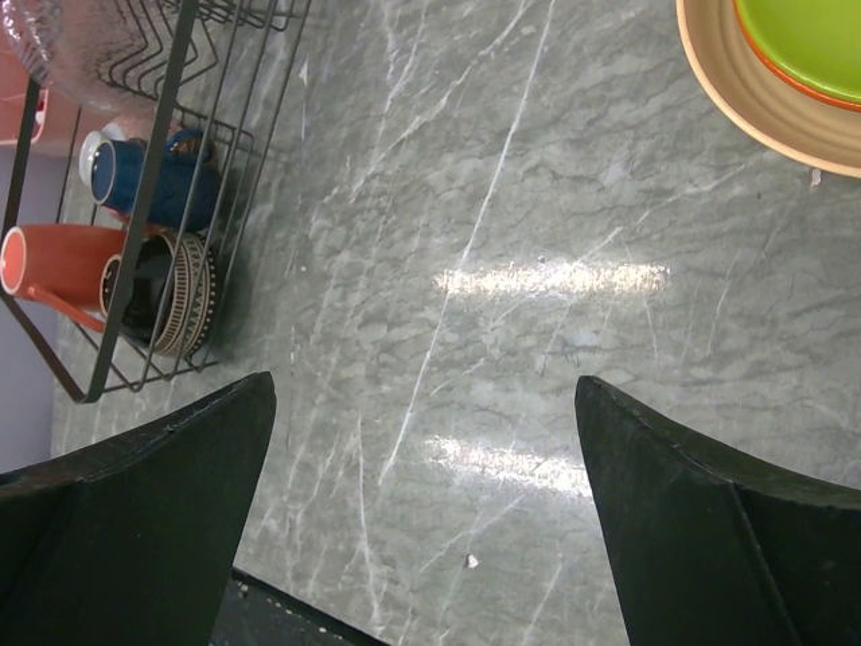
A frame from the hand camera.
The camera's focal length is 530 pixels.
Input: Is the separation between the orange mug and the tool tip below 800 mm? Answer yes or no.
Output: Yes.
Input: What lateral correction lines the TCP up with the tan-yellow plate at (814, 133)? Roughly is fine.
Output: 154 mm right.
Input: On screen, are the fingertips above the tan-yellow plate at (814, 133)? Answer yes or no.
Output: No.
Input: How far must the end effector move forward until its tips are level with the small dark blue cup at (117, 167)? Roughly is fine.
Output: Approximately 252 mm.
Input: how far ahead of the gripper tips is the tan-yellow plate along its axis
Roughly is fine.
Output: Approximately 110 mm.
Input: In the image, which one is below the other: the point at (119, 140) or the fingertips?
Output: The fingertips.
